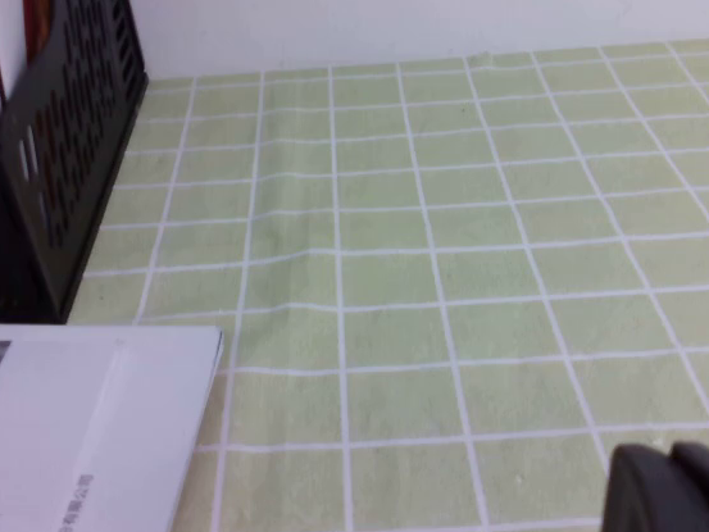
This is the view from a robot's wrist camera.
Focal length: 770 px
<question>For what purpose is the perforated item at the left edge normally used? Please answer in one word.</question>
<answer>Storage</answer>
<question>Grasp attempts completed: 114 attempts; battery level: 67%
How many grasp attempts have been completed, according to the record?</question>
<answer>114 attempts</answer>
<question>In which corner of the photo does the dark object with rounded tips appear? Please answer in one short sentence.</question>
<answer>It appears in the lower right corner.</answer>
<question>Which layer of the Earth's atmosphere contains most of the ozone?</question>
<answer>The stratosphere</answer>
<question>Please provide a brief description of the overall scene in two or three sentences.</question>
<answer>The photo shows a surface covered in a green material with a grid of pale lines, in front of a whitish background. A black perforated holder stands at the left, and a flat white item bearing printed characters lies in the lower left. Part of a dark object with rounded tips is visible at the lower right.</answer>
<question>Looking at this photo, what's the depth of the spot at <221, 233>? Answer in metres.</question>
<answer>~0.401 m</answer>
